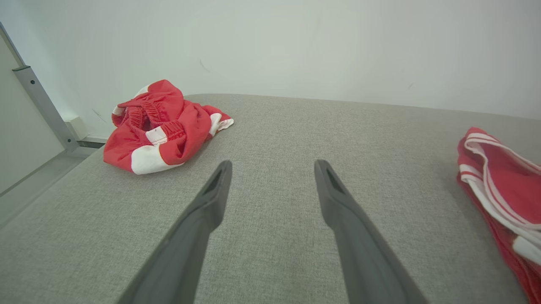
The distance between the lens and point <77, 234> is 18.5 centimetres.
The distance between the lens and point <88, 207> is 20.8 centimetres.
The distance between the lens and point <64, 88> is 71.6 centimetres.
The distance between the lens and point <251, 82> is 60.4 centimetres.
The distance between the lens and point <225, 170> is 9.8 centimetres.
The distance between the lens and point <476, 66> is 49.1 centimetres.
